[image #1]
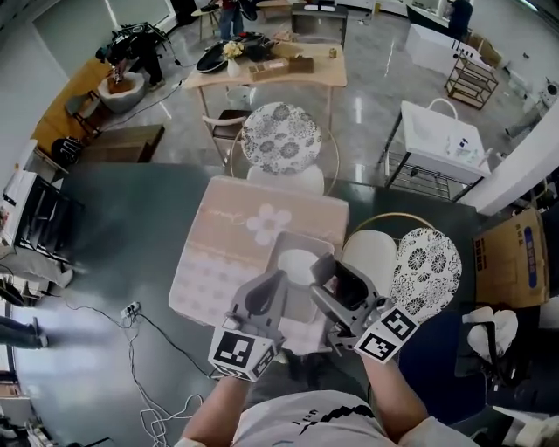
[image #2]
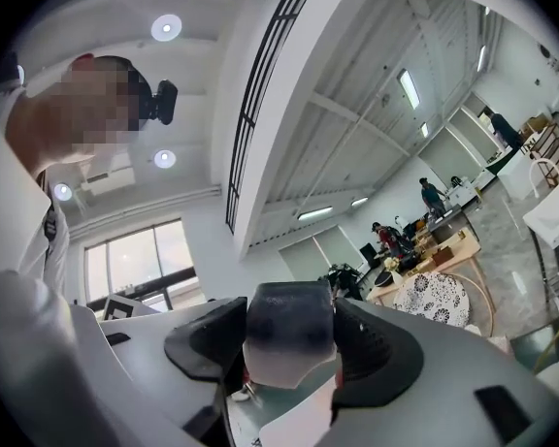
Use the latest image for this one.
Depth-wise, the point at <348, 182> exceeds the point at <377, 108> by 2.0 m.
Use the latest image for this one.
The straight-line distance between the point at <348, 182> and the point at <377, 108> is 2.2 m.
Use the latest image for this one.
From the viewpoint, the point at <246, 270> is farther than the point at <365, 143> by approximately 1.3 m.
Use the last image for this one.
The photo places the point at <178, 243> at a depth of 3.7 m.
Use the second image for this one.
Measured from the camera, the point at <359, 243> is 5.8 m away.
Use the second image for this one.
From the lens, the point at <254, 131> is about 1.6 m away.
